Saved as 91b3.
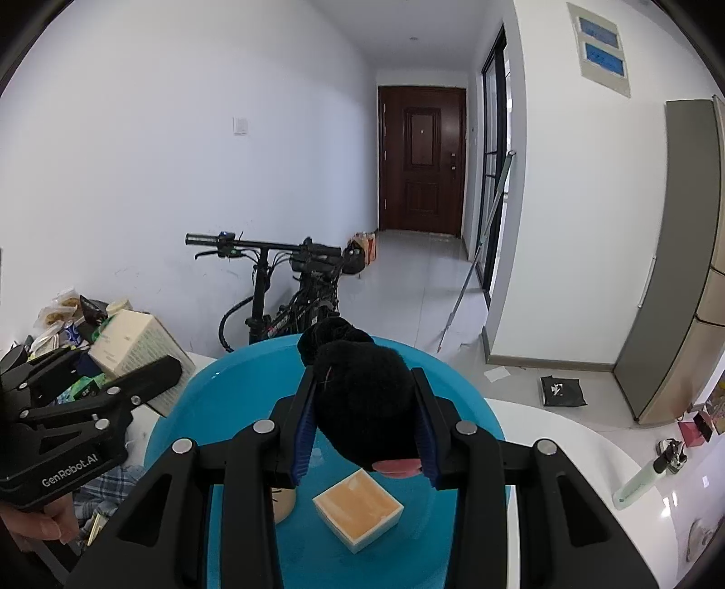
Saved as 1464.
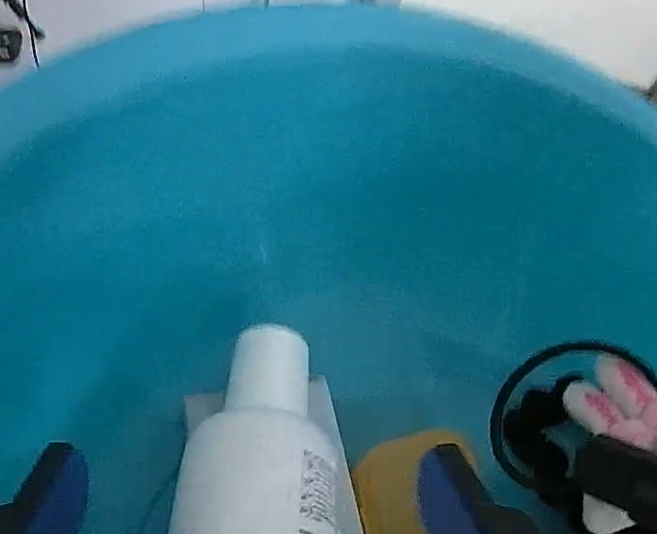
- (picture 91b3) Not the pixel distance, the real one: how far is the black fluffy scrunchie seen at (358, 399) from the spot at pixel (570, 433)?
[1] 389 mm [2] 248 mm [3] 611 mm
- 1
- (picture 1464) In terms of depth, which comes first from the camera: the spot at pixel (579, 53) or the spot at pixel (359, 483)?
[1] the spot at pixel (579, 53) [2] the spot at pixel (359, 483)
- 2
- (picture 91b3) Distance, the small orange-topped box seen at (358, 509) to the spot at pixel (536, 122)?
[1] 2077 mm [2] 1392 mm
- 2
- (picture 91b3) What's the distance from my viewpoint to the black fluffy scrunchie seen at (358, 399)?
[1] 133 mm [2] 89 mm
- 2
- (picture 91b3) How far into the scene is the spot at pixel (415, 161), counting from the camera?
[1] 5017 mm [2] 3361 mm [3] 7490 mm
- 2
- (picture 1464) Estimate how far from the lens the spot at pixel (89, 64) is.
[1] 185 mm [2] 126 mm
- 2
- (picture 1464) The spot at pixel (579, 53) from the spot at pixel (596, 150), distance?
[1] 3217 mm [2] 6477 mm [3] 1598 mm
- 3
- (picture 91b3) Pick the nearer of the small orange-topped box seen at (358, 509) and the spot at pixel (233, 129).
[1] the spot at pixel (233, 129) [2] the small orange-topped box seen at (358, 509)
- 2
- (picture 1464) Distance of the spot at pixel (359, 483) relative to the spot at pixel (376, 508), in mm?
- 10 mm
